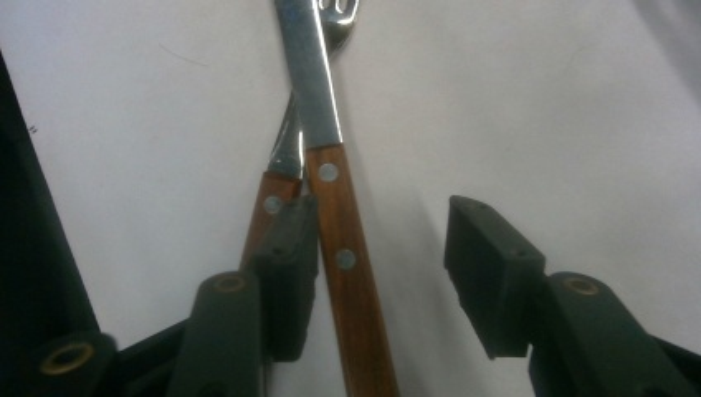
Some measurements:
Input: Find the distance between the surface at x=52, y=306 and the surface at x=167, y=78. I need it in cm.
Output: 9.1 cm
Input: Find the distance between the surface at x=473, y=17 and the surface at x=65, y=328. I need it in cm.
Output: 18.2 cm
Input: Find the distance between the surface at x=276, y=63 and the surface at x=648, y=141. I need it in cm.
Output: 13.2 cm
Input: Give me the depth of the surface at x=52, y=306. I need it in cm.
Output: 12.6 cm
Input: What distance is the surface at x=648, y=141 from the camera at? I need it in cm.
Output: 12.1 cm
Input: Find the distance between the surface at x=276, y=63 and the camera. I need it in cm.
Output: 13.2 cm
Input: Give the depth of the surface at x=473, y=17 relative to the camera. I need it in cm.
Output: 13.0 cm
